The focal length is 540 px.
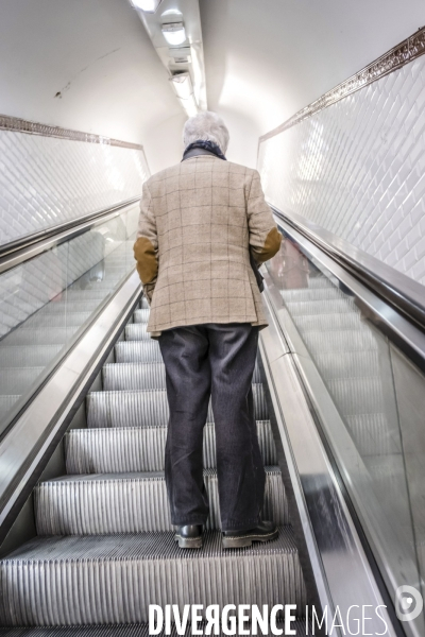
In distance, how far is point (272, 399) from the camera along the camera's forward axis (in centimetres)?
252

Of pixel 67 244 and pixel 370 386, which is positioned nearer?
pixel 370 386

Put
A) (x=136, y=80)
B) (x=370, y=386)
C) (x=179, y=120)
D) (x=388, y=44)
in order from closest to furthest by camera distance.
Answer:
(x=370, y=386) < (x=388, y=44) < (x=136, y=80) < (x=179, y=120)

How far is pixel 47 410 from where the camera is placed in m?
2.51

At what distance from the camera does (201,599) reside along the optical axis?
171cm

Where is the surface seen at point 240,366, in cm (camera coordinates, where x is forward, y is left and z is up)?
(189, -10, -17)

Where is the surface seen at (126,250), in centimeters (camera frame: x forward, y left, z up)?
(528, 84, 67)

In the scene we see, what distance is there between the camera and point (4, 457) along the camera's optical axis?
2.05 meters

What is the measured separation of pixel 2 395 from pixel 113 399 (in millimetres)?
726

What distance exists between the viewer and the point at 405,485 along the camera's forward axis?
3.96 feet

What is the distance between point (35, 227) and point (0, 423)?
3.36m

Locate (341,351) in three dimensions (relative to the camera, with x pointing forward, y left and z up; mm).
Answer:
(2004, -479, -124)

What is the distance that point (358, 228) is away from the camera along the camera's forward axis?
4.39m

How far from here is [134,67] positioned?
22.8 feet

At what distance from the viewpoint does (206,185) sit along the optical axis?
1904 mm

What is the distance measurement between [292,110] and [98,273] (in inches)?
179

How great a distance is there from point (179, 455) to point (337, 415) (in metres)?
0.59

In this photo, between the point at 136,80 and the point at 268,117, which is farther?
the point at 268,117

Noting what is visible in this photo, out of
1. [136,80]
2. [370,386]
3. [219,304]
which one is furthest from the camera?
[136,80]

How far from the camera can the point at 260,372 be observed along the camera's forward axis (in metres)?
3.08

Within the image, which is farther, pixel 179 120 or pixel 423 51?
pixel 179 120

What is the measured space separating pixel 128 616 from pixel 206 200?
4.54 ft

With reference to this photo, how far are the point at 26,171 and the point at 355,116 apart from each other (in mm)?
3048
